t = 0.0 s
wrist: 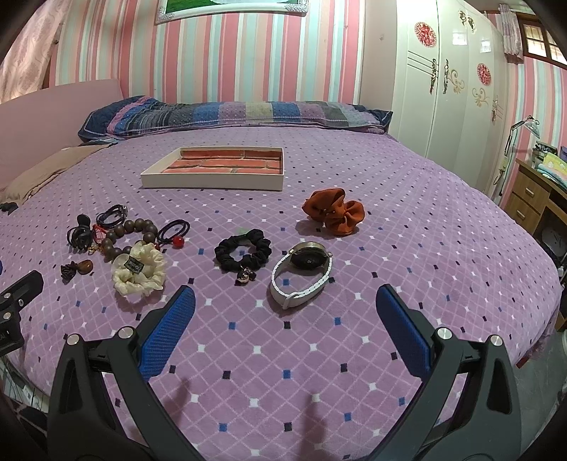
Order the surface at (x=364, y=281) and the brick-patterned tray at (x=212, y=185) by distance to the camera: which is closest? the surface at (x=364, y=281)
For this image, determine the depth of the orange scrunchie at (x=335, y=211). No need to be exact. 29 cm
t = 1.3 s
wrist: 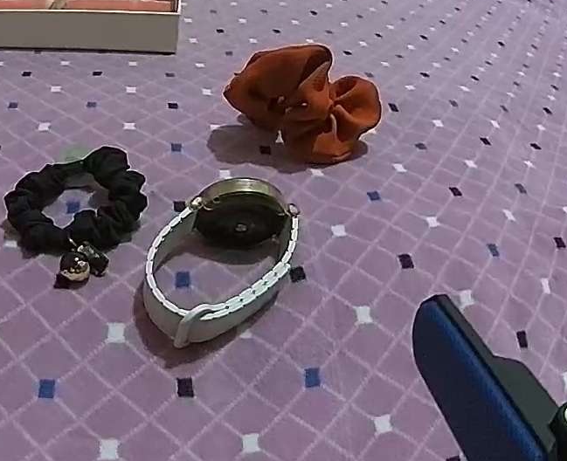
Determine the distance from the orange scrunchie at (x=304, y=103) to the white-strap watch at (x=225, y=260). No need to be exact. 10 cm
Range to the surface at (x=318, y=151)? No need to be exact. 30 cm
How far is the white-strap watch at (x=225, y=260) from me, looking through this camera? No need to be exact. 25 cm
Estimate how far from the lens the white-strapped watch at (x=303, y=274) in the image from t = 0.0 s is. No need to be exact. 25 cm
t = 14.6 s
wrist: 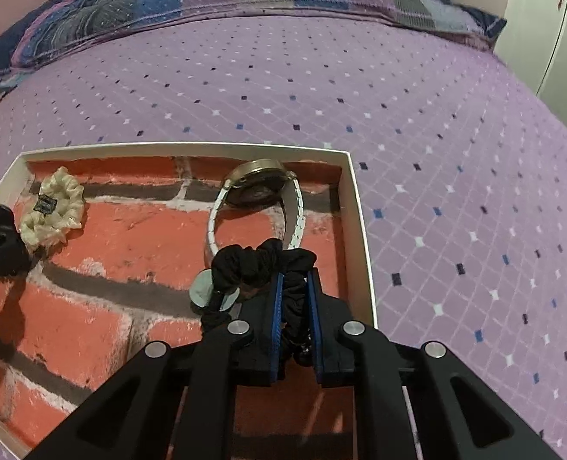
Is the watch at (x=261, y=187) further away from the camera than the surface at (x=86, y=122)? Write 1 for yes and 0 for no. 0
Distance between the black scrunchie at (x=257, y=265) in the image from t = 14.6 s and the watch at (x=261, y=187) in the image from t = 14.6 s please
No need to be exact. 7 cm
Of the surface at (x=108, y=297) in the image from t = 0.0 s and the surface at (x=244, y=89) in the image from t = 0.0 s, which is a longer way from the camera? the surface at (x=244, y=89) in the image from t = 0.0 s
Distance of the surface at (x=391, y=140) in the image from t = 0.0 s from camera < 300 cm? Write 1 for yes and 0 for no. 1
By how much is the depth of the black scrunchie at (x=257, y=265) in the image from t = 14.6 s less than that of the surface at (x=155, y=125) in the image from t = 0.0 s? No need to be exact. 98 cm
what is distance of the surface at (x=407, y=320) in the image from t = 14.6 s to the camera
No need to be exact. 14 cm
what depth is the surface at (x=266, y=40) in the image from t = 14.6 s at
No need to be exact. 41 cm
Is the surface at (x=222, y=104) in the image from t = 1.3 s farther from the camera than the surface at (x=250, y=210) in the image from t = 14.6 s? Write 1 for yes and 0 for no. 1
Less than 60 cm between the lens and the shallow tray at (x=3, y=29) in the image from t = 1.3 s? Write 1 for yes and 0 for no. 1
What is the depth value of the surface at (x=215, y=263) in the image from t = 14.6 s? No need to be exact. 11 cm
